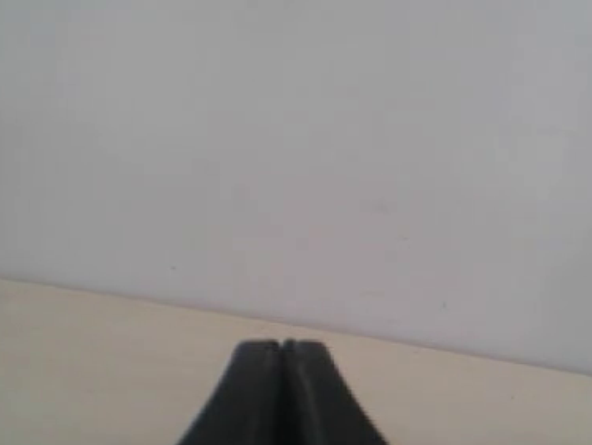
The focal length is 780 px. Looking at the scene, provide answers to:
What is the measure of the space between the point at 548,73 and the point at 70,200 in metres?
0.42

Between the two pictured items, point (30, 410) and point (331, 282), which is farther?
point (331, 282)

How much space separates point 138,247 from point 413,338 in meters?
0.27

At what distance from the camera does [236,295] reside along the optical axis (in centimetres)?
72.0

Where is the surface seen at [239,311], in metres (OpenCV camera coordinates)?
(-0.052, 0.082, 0.726)

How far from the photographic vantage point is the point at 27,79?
0.64 metres

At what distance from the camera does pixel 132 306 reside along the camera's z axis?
703mm

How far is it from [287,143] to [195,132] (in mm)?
79

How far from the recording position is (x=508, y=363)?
0.74 m

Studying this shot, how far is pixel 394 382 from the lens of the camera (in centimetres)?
66.7

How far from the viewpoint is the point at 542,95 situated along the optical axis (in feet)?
2.13

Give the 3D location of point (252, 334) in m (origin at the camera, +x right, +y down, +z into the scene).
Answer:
(-0.039, 0.100, 0.697)

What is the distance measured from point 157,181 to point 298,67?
0.519 ft

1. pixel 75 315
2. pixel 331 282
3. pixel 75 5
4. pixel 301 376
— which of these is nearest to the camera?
pixel 301 376

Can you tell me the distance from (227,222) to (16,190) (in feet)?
0.61

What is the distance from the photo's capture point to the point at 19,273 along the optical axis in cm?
70.8

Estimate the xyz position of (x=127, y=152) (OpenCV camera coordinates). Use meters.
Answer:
(-0.145, -0.060, 0.664)

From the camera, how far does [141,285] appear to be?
715 mm

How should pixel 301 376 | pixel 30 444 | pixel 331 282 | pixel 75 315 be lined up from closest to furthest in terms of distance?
pixel 301 376, pixel 30 444, pixel 75 315, pixel 331 282

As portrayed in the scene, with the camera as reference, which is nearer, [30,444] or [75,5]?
[30,444]

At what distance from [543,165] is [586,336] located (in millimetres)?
180

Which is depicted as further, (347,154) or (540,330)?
(540,330)

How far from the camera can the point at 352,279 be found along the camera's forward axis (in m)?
0.72
